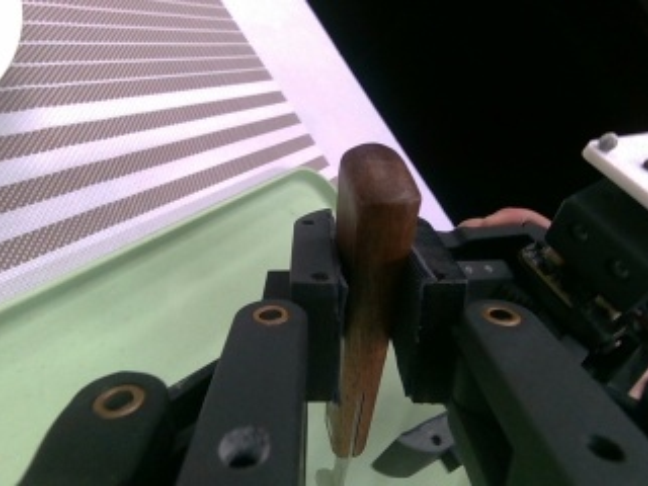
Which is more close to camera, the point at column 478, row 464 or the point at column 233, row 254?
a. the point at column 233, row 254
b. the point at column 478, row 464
b. the point at column 478, row 464
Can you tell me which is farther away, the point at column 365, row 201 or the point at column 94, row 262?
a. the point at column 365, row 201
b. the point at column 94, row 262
b. the point at column 94, row 262
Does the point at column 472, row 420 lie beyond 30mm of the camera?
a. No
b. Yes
b. Yes
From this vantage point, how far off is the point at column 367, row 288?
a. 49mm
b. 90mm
b. 90mm
